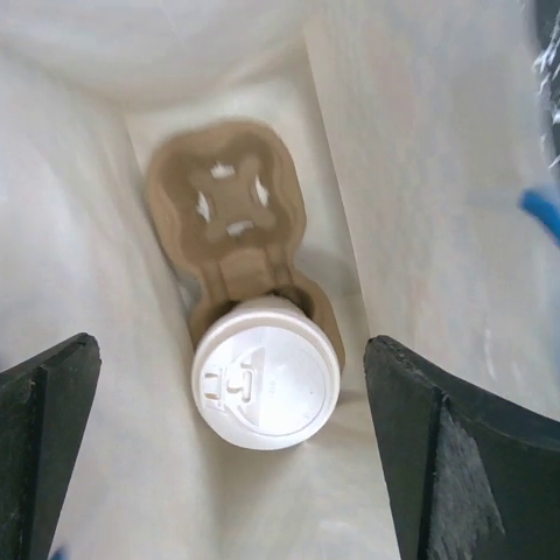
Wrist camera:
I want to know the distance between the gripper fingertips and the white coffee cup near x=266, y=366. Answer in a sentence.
The white coffee cup near x=266, y=366 sits 5.8in from the gripper's fingertips.
